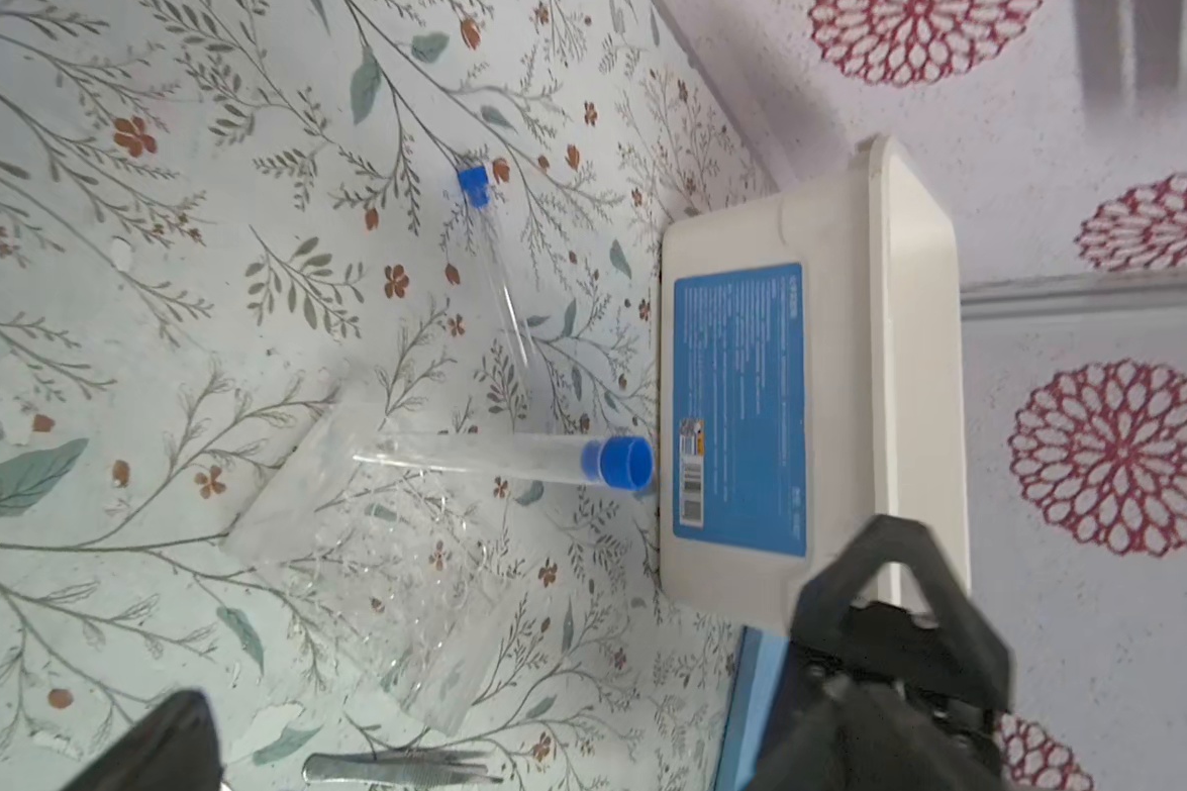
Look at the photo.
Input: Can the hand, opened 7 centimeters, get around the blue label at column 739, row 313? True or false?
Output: False
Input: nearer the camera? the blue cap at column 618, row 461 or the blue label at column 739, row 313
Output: It looks like the blue cap is nearer.
